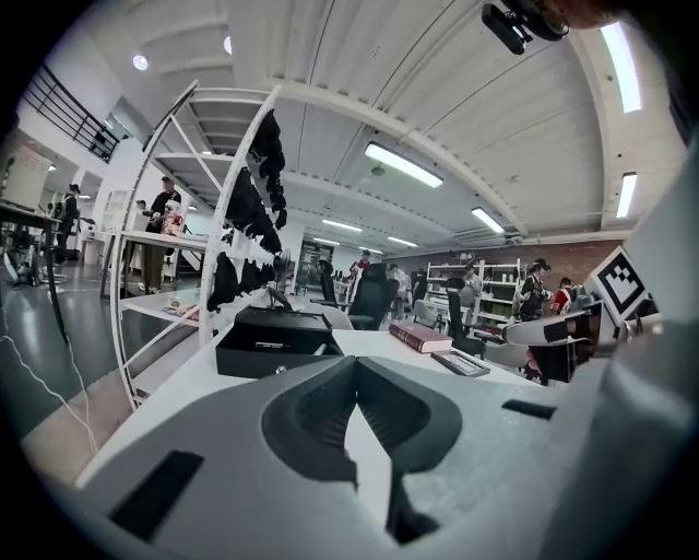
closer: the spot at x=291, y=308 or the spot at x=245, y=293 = spot at x=245, y=293
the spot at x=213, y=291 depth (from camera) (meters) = 0.6
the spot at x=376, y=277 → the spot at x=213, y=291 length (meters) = 1.1
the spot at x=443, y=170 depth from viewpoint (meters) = 2.1
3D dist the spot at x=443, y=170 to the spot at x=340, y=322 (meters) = 2.7
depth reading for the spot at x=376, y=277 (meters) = 1.4
